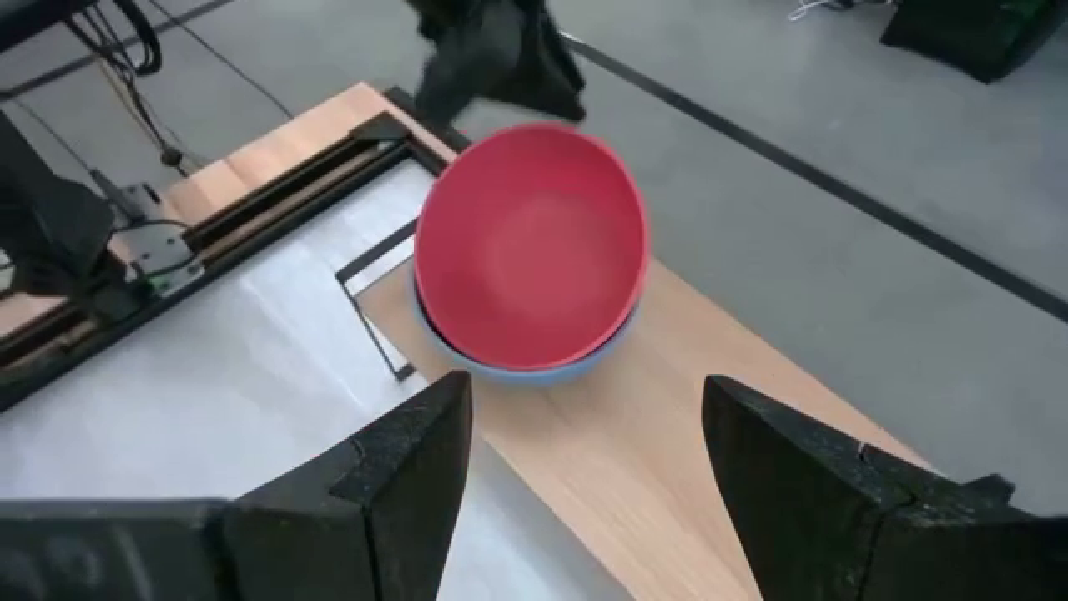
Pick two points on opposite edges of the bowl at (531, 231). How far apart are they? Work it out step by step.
True size ≈ 14.9 cm
Edges: (531, 124), (531, 369)
Size in pixels = 369 - 124 = 245 px
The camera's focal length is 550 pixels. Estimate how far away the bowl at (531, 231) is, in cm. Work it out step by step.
Distance from the camera = focal length * true size / size in pixels = 550 * 14.9 / 245 = 33.4 cm
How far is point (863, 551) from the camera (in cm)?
6.1
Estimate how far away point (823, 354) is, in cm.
144.0
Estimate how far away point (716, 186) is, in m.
1.762
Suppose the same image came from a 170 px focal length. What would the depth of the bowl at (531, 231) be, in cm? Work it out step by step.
Distance from the camera = focal length * true size / size in pixels = 170 * 14.9 / 245 = 10.3 cm
